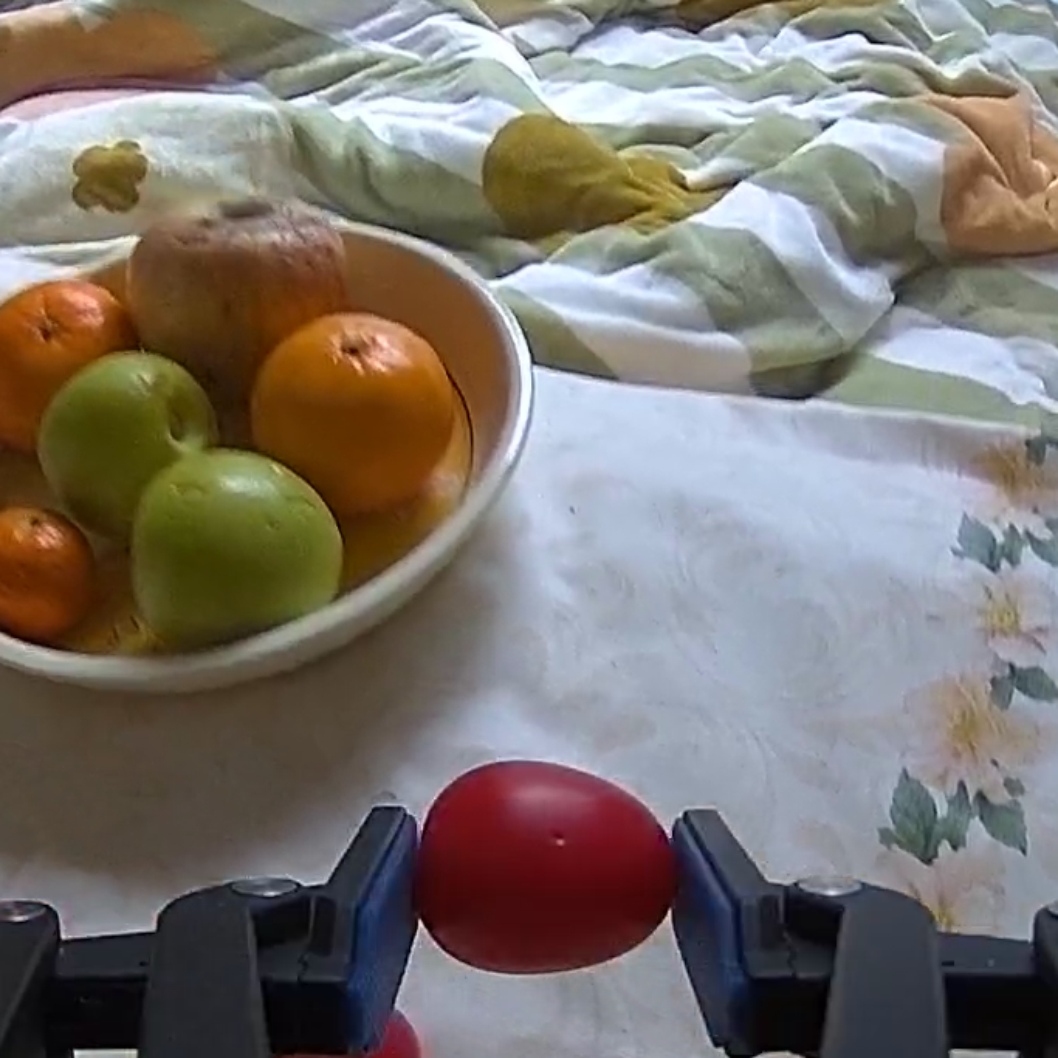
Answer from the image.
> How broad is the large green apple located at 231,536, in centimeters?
5.1 centimeters
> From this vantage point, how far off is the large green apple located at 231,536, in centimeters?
26.5 centimeters
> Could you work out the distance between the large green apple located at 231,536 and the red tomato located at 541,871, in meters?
0.161 meters
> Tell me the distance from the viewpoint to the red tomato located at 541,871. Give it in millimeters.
126 millimeters
